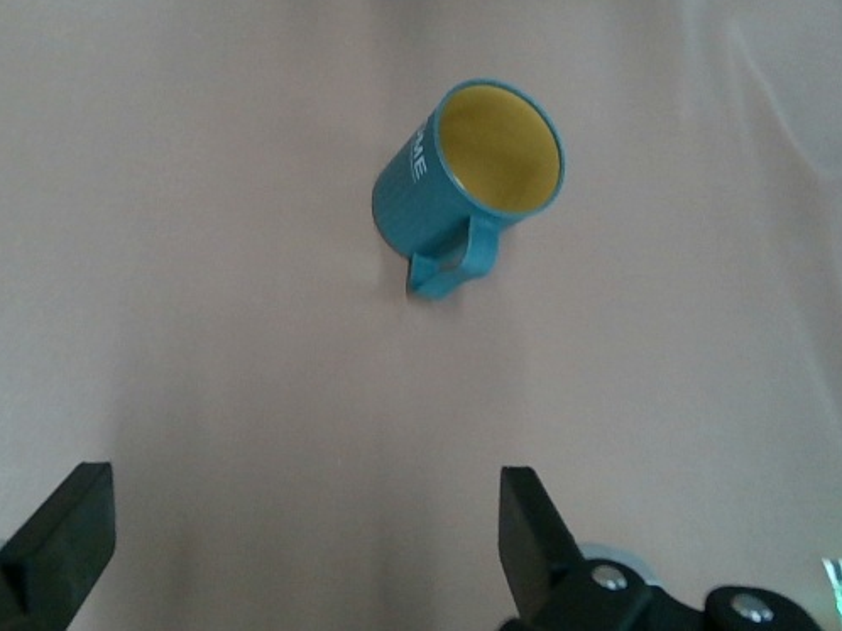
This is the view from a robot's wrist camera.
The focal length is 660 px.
Q: Quick question, how long is the cup (centimeters)? Format: JSON
A: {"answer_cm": 11.9}
Q: the cup, width
Answer in centimeters. Format: JSON
A: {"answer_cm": 7.3}
Q: i need the depth for the cup
Answer in centimeters. Format: JSON
A: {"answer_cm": 41.4}
